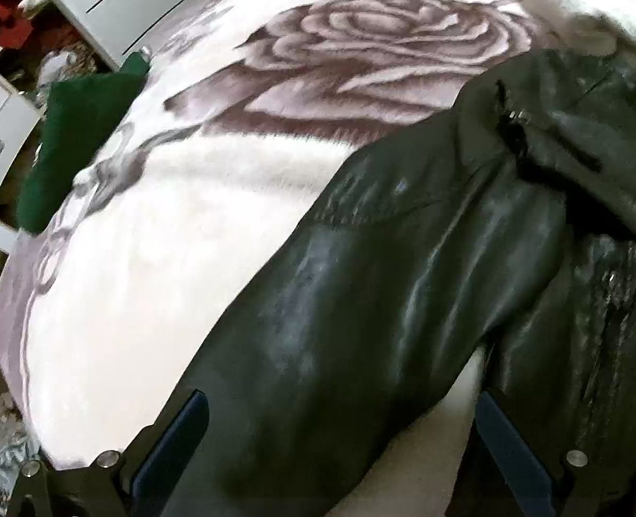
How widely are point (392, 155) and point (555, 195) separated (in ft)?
0.358

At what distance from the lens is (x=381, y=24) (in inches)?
13.12

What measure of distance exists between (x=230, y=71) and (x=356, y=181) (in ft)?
0.931

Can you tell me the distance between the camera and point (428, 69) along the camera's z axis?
27.5 cm

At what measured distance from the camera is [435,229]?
0.554 ft

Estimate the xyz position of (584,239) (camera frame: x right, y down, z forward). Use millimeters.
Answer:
(165, -18, 151)

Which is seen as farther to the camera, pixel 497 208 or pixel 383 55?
pixel 383 55

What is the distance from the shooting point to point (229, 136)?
0.949ft

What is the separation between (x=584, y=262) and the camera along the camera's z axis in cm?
14.6

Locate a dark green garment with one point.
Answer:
(75, 144)

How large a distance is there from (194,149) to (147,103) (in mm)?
215

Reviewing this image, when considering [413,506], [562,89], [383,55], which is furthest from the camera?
[383,55]

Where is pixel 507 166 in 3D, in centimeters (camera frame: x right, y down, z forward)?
(11.4, -6.0, 16.8)

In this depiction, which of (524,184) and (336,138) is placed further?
(336,138)

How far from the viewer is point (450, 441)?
0.519ft

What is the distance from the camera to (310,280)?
18.5 cm

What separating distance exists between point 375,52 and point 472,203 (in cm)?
24.4

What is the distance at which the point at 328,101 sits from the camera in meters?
0.278
